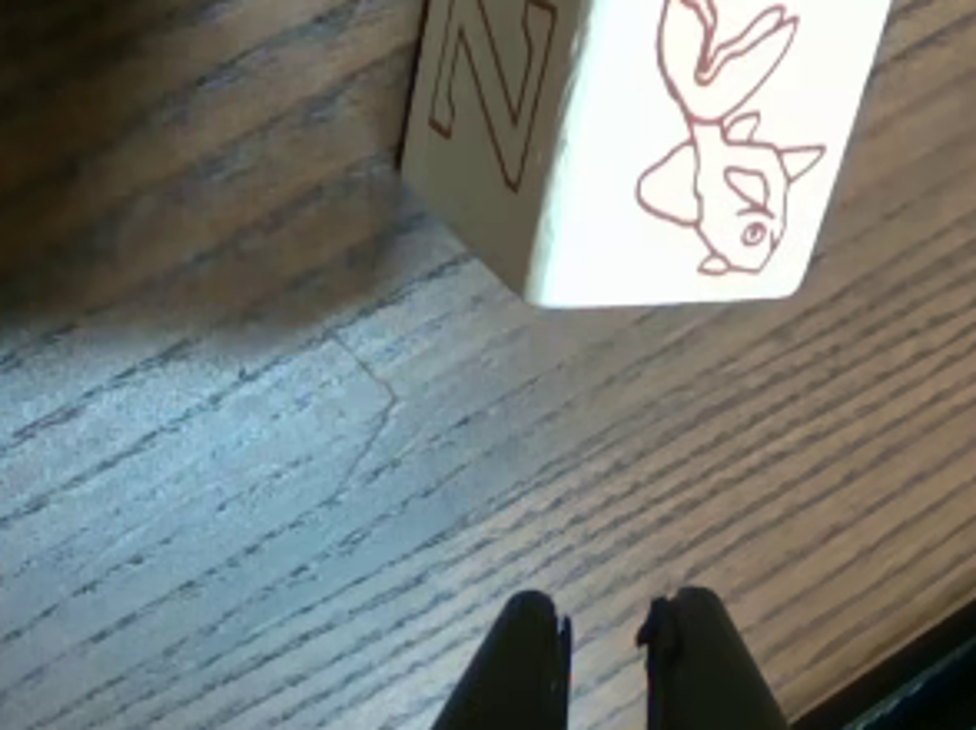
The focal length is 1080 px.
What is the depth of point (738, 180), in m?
0.091
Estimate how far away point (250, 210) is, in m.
0.102
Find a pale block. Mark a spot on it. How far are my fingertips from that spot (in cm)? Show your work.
Where the fingertips would meet: pixel (580, 645), depth ≈ 9.5 cm
Pale block: pixel (642, 61), depth ≈ 8.1 cm
Forward = object depth − fingertip depth = 8.1 − 9.5 = -1.4 cm
Right of the fingertips ≈ 0.5 cm
Down from the fingertips ≈ -4.9 cm
Distance = √(forward² + right² + down²) = √((-1.4)² + 0.5² + (-4.9)²) = 5.1 cm
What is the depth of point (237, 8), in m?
0.094
